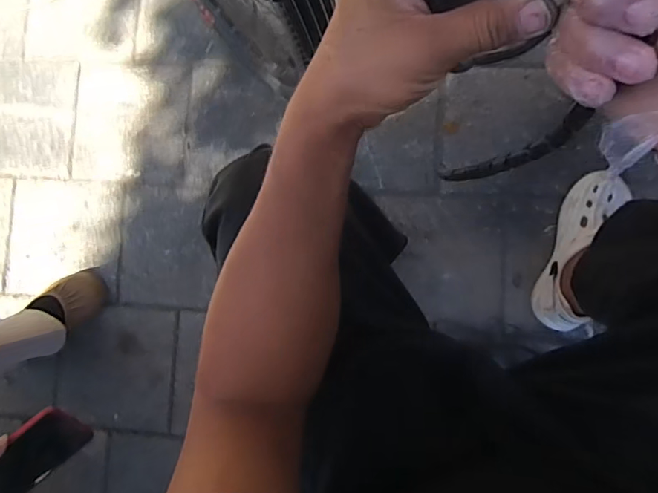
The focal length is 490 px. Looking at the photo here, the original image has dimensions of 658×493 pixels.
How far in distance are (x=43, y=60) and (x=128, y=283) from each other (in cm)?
48.9

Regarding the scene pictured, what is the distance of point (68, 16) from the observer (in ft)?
3.132

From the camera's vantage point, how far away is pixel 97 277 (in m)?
0.918

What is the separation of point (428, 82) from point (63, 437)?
58.3 centimetres

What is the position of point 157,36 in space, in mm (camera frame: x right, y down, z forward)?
(-342, -420, 948)

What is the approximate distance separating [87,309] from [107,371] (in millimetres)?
127

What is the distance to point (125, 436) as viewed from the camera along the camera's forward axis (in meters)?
0.977

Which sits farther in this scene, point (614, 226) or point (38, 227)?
point (38, 227)

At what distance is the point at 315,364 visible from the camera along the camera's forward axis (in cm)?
35.5

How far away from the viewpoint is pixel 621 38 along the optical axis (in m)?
0.225

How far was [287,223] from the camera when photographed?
1.033 feet

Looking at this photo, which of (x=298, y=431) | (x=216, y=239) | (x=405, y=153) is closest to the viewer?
(x=298, y=431)

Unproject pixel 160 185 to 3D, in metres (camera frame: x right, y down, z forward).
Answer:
(-0.324, -0.119, 0.921)

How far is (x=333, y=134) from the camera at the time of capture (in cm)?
29.5

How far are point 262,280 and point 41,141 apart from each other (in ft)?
2.787

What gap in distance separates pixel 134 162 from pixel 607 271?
0.809m

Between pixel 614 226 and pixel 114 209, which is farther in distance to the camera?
pixel 114 209

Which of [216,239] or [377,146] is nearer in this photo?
[216,239]

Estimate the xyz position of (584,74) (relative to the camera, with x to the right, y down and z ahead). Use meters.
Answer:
(0.124, -0.085, 0.243)

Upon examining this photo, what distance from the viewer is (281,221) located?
31.5 centimetres

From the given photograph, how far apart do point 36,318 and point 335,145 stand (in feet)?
2.415

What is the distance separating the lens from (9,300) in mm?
926

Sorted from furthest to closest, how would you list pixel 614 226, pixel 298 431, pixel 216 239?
pixel 614 226 → pixel 216 239 → pixel 298 431
